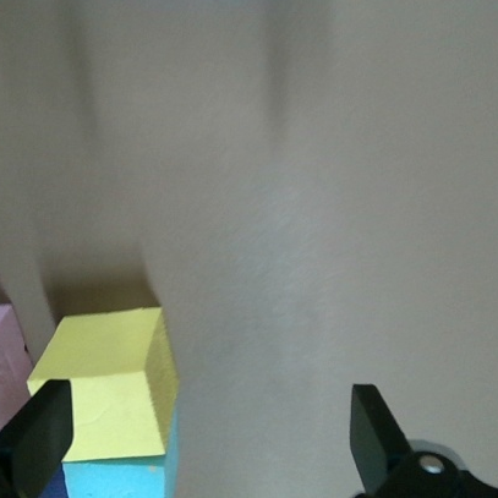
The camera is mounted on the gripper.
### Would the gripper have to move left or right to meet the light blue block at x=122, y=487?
Left.

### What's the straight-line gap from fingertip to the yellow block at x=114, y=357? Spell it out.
Eleven centimetres.

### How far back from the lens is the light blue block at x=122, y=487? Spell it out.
Twenty-seven centimetres.

